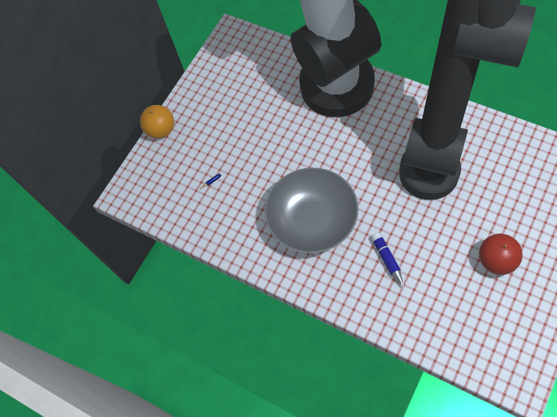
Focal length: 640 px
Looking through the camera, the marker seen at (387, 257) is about 108 cm away.
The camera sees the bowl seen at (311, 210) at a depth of 114 cm.
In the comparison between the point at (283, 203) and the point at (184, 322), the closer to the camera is the point at (283, 203).
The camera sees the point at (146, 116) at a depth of 120 cm.
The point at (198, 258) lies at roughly 114 cm from the camera.
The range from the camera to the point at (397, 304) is 106 cm.
